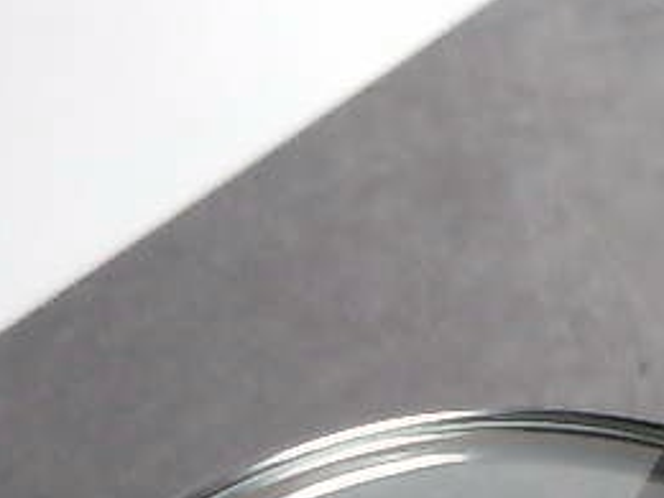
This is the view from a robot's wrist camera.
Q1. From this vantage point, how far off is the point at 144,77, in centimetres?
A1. roughly 64.0 cm

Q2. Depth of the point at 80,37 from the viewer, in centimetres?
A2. roughly 60.3 cm

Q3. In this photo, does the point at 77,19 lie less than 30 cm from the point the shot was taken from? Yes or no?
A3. no

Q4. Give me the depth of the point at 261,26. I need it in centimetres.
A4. roughly 69.4 cm

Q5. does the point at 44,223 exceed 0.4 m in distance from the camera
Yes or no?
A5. yes

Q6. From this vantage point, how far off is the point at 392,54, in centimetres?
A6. roughly 79.3 cm

